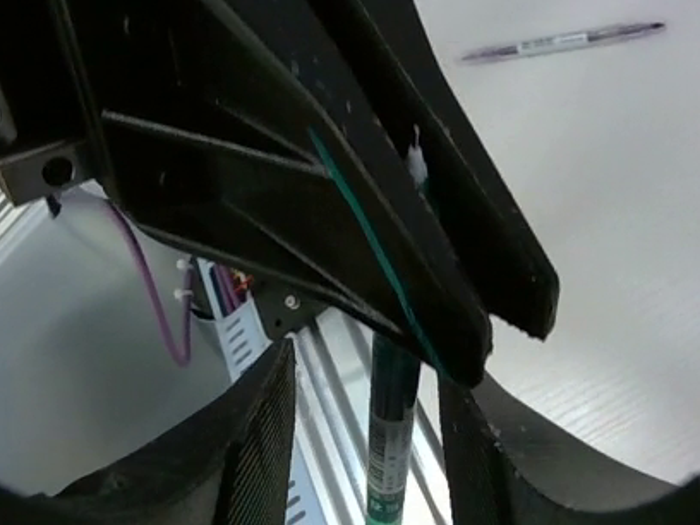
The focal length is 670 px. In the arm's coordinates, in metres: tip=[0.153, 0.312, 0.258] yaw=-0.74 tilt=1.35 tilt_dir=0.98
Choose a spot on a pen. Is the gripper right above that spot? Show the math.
Pen: at (620, 33)
Going straight down, the gripper lands at: (642, 474)
Error right in the image ≈ 0.035 m (measured in the arm's xy plane; from this camera angle, the point appears left of the landing spot)
Error up in the image ≈ 0.265 m
Image right, in the arm's axes = (cos(yaw), sin(yaw)) = (cos(-0.74), sin(-0.74)) = (0.738, -0.674)
Image up, in the arm's axes = (-sin(yaw), cos(yaw)) = (0.674, 0.738)
Move = error right × image right + error up × image up = 0.035 × (0.738, -0.674) + 0.265 × (0.674, 0.738) = (0.204, 0.172) m
New position = tip + move = (0.153, 0.312) + (0.204, 0.172) = (0.357, 0.484) m
Distance to move = √(0.204² + 0.172²) = 0.267 m
Lined up (within 0.02 m)? 0.267 ≥ 0.02, so no
